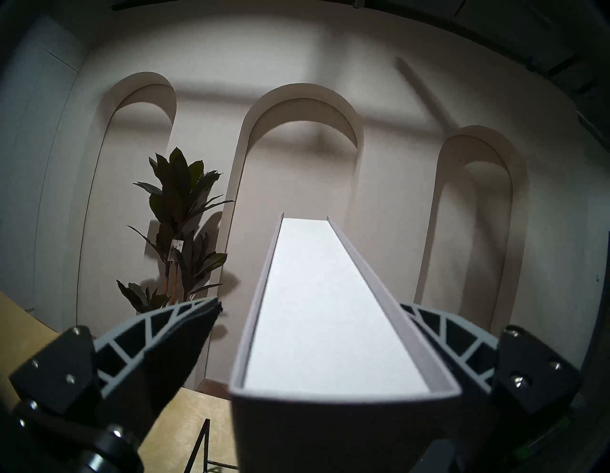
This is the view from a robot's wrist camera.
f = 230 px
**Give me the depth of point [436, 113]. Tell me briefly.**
From where the picture was taken, point [436, 113] is about 143.4 centimeters away.

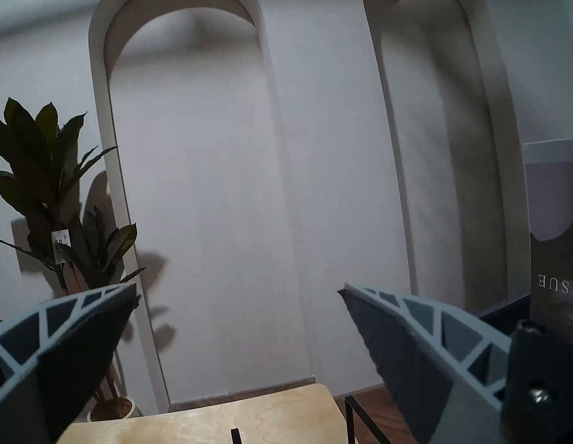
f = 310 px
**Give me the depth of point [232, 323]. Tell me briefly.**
From where the picture was taken, point [232, 323] is about 160.2 centimeters away.

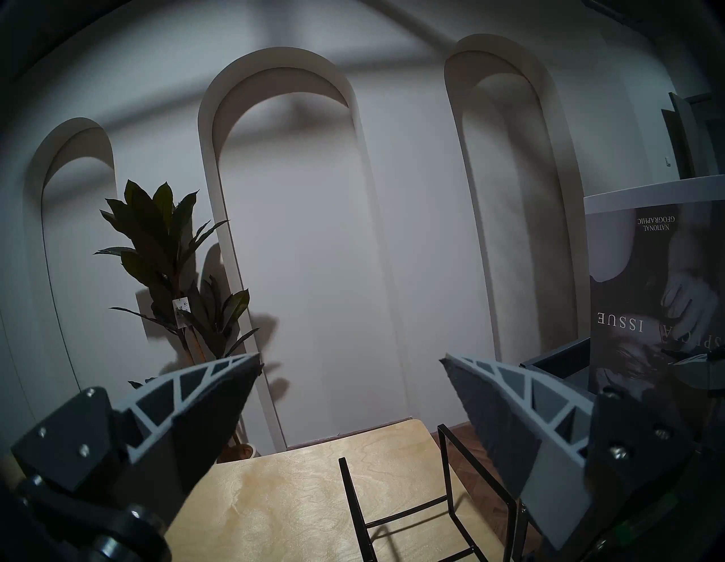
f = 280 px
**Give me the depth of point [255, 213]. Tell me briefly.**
From where the picture was taken, point [255, 213] is about 148.3 centimeters away.

